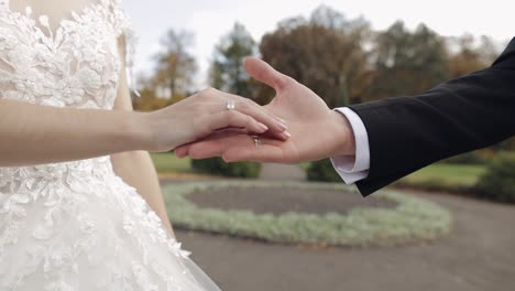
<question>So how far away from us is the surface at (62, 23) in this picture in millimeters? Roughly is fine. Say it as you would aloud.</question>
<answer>eight hundred eighteen millimetres</answer>
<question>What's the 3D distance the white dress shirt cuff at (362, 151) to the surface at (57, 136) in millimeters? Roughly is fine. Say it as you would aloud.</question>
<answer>three hundred eighty-nine millimetres</answer>
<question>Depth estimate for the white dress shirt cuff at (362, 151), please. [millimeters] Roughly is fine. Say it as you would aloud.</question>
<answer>eight hundred forty-three millimetres</answer>
